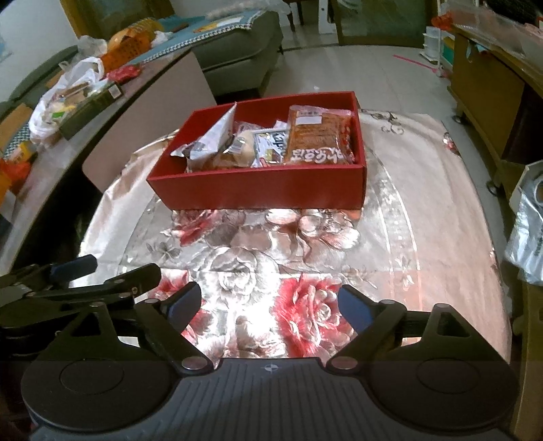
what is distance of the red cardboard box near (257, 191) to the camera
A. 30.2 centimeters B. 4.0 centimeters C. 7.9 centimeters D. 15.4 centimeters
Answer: A
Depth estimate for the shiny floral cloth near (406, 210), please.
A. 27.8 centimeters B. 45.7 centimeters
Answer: A
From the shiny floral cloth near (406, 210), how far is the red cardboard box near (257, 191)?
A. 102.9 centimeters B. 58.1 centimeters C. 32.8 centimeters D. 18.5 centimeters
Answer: D
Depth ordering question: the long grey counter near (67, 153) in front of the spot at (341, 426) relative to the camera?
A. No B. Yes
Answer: A
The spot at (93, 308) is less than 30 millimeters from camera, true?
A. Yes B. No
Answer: B
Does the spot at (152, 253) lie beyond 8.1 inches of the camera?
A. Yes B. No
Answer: A
